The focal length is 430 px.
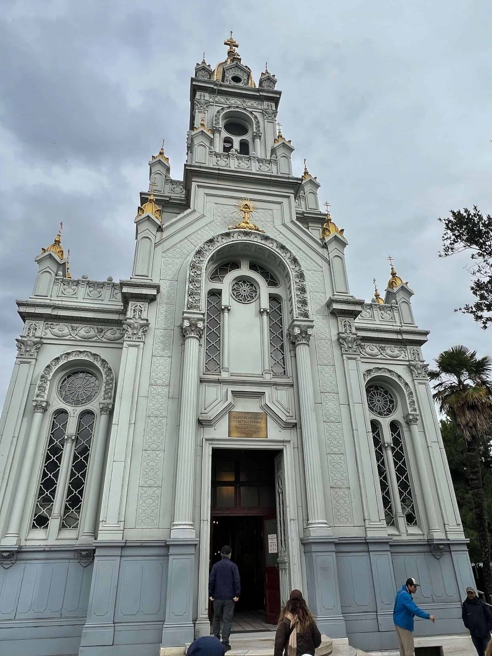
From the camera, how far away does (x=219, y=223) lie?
50.1 ft

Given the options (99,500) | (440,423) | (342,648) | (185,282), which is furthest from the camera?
(440,423)

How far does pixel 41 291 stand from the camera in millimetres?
13691

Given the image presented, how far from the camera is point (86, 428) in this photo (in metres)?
12.6

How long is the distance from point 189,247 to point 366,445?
8468 mm

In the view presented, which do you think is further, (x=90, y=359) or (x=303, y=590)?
(x=90, y=359)

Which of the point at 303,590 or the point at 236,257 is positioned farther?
the point at 236,257

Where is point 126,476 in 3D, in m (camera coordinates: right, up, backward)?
(-3.00, -3.71, -10.77)

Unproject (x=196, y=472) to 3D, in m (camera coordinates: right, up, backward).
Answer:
(-1.30, -3.78, -11.24)

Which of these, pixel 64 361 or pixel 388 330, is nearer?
pixel 64 361

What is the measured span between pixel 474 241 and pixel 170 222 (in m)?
9.45

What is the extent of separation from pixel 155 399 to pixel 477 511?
13.1m

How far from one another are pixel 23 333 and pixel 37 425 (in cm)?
288

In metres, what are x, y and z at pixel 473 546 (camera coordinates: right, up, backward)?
(11.11, -10.68, -20.97)

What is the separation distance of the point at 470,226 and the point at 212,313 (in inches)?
306

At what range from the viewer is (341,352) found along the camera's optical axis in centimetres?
1385

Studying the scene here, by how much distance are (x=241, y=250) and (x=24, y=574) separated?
11105mm

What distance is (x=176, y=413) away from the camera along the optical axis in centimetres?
1187

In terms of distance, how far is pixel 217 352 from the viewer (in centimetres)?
1338

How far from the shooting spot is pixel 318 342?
547 inches

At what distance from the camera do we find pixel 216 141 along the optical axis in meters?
18.6

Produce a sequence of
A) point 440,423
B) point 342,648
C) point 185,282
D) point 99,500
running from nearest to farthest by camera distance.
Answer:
point 342,648
point 99,500
point 185,282
point 440,423

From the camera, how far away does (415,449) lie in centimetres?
1389
